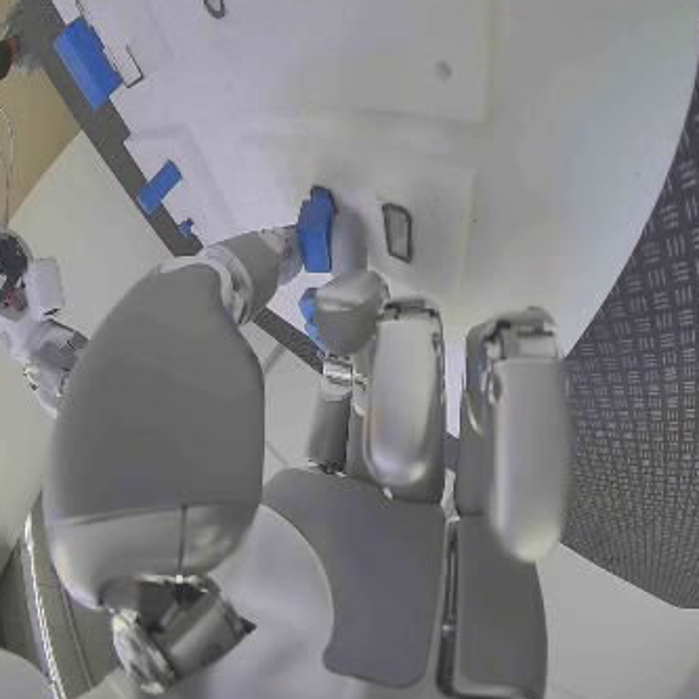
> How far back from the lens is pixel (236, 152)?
Approximately 14.3 centimeters.
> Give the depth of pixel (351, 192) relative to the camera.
It's about 11.2 centimeters away.
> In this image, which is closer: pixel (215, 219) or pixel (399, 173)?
Pixel (399, 173) sits closer.
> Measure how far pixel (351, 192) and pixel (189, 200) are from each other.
Around 18.8 centimeters.
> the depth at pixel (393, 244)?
I'd estimate 11.9 centimeters.
